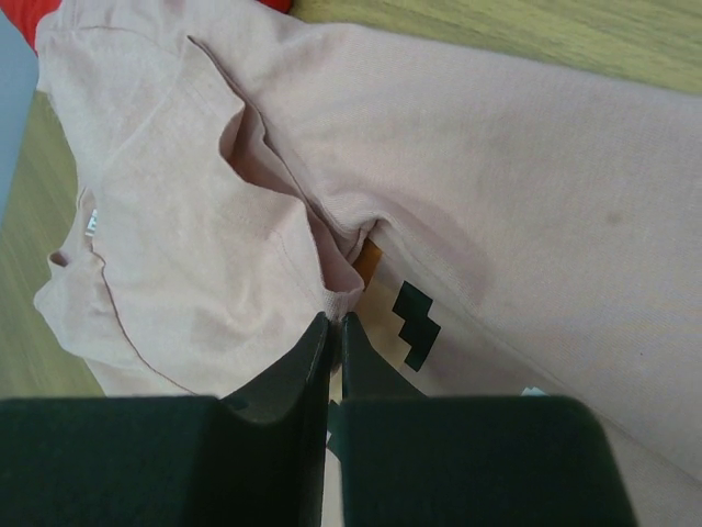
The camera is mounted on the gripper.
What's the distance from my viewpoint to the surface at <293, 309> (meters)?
0.180 meters

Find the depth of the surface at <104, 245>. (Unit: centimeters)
27.8 centimeters

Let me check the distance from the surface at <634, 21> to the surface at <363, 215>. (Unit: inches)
3.9 inches

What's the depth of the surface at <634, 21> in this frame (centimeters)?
12.2 centimeters

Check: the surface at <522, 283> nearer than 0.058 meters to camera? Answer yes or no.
no

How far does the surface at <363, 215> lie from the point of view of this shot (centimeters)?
15.4 centimeters

